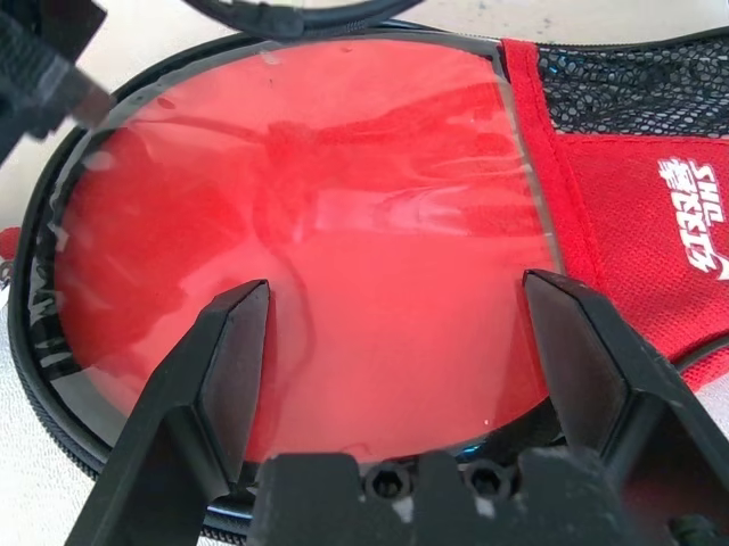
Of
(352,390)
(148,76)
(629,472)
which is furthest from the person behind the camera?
(148,76)

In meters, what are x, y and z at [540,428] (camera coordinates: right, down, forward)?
(0.044, 0.038, 0.111)

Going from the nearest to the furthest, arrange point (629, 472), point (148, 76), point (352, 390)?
1. point (629, 472)
2. point (352, 390)
3. point (148, 76)

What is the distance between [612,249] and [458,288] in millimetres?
46

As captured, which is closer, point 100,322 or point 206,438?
point 206,438

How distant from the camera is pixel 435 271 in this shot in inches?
5.19

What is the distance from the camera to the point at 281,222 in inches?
5.51

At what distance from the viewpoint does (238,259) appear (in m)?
0.135

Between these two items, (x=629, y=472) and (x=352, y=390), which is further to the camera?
(x=352, y=390)

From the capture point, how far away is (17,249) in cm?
13.3

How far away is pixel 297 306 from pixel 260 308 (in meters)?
0.015

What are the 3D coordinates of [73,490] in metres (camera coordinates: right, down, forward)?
(-0.074, 0.055, 0.113)

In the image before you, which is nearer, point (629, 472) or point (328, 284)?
point (629, 472)

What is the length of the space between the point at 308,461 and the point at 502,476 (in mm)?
27

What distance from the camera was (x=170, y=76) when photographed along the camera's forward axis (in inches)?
6.58

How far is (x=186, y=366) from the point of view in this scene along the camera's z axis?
8.4 centimetres

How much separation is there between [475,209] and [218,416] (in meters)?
0.096

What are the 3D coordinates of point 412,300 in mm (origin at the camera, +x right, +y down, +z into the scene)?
(14, 7, 128)

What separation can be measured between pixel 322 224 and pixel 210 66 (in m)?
0.084

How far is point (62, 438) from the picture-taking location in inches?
4.39

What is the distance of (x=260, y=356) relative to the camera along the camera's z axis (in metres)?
0.113

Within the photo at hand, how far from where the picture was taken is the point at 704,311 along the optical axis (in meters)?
0.124

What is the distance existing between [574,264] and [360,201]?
66mm
